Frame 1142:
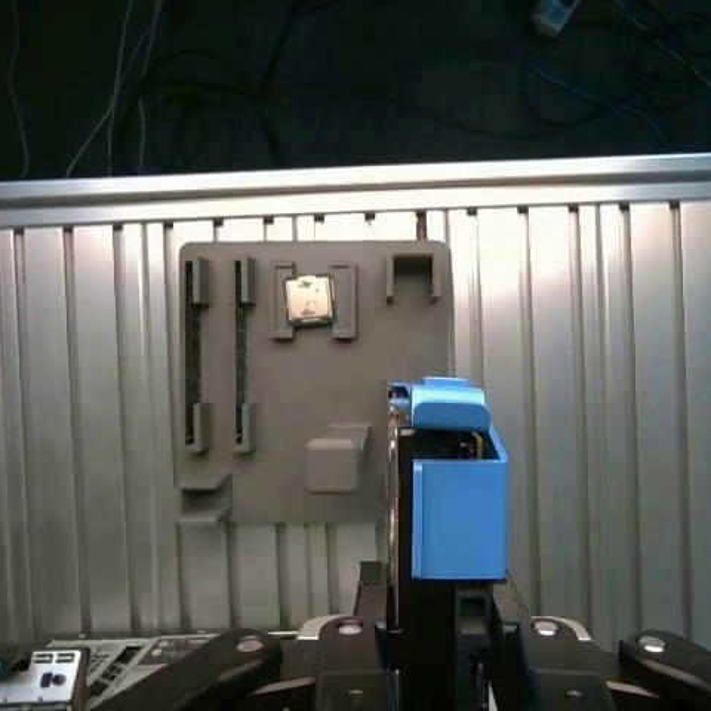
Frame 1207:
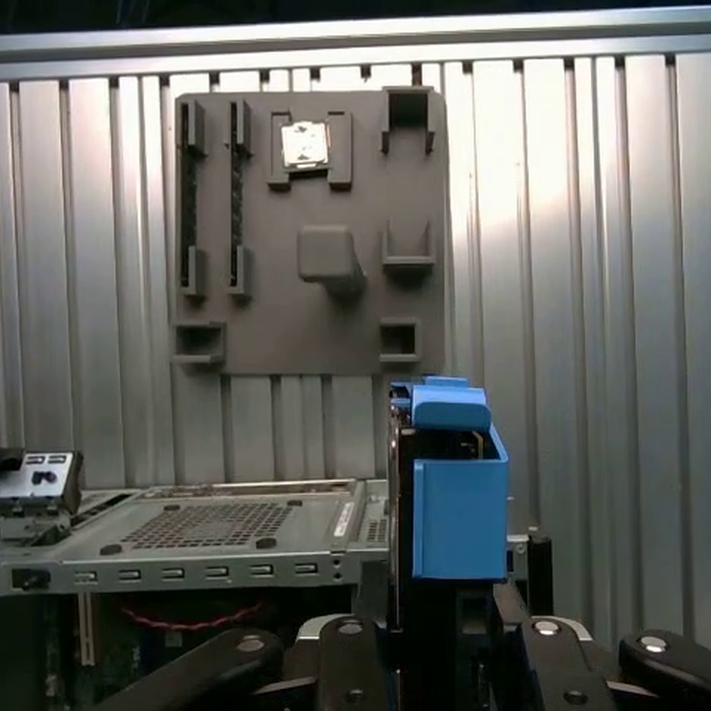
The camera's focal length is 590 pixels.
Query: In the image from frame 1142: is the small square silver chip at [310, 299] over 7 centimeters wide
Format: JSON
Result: {"estimate": false}
